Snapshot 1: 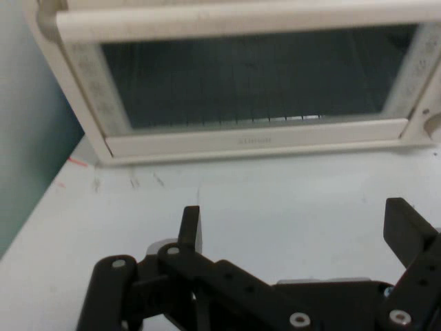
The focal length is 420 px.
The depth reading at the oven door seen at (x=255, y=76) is 641 mm.
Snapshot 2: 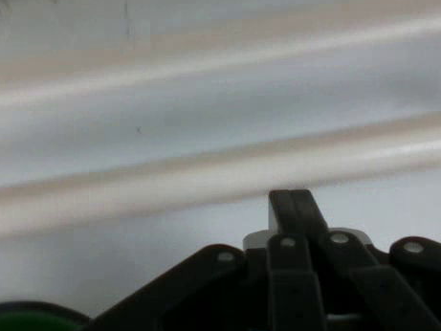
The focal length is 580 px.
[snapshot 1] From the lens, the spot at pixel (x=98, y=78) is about 472 mm away.
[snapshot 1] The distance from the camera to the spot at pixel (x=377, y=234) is 545 mm.
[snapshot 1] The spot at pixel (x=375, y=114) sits 575 mm from the camera.
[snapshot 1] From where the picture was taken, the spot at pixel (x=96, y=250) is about 557 mm away.
